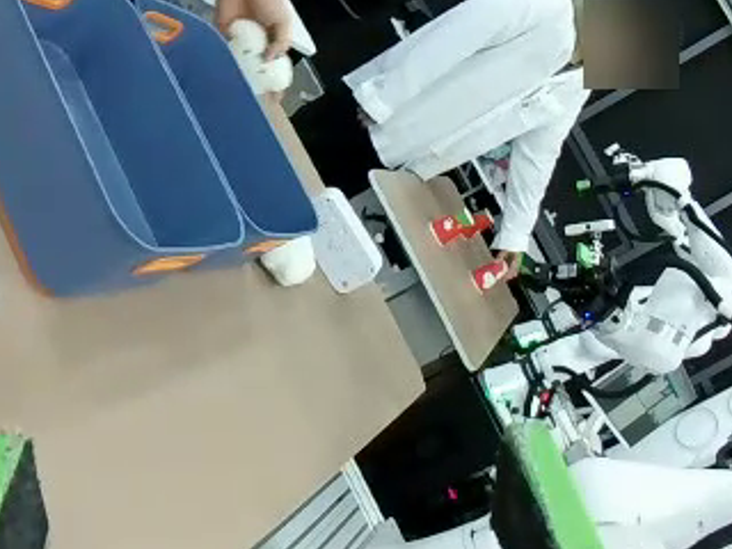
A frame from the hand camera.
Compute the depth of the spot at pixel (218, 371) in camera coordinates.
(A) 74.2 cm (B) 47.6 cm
A
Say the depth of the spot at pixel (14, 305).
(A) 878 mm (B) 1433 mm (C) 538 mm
C
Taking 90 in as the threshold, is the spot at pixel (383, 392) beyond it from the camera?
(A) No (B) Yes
A
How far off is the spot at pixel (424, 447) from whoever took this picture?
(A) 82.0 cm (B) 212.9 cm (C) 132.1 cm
B
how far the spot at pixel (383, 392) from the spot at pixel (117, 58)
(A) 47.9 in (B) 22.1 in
B
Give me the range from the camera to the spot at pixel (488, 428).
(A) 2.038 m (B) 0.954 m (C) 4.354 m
A
